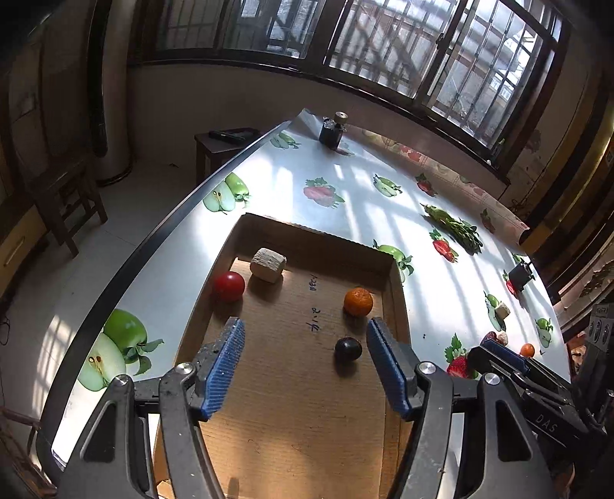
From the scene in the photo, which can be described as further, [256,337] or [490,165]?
[490,165]

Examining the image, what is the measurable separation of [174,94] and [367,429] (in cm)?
175.0

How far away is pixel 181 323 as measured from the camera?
0.659ft

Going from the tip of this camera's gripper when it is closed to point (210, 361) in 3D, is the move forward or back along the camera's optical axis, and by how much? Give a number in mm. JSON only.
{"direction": "back", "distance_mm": 50}

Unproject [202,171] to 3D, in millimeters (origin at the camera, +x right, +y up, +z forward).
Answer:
(-555, 464, 1113)

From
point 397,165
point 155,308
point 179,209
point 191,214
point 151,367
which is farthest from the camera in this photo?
point 397,165

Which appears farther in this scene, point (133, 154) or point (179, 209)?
point (133, 154)

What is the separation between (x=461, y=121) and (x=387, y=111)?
0.500 metres

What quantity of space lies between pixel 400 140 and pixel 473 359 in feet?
3.851

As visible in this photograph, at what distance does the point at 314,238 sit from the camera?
0.283 metres

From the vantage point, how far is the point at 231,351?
0.316 ft

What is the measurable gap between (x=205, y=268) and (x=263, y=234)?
81 millimetres

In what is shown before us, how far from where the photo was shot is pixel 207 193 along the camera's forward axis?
288 millimetres

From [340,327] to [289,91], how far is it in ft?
4.058

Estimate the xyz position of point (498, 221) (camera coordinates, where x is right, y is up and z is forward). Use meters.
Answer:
(0.653, 0.127, 0.596)

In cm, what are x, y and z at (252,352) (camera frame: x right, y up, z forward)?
(-5.0, -8.8, 20.4)

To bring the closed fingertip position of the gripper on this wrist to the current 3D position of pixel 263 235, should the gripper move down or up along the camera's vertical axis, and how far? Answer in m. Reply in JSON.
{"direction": "up", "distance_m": 0.063}

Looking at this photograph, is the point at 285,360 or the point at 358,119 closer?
the point at 285,360

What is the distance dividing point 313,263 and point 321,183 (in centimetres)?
20.4

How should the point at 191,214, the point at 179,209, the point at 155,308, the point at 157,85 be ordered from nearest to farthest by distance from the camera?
the point at 155,308 → the point at 191,214 → the point at 179,209 → the point at 157,85

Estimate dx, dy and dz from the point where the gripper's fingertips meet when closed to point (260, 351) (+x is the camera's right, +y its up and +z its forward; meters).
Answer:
(-0.043, -0.052, 0.077)

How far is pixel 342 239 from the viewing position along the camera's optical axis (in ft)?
0.927

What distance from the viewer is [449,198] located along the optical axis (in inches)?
23.51

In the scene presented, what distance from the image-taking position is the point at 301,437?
0.534 feet

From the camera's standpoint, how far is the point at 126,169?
1319 mm

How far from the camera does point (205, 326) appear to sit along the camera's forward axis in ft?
0.665

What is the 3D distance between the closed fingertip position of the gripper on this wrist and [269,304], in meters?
0.118
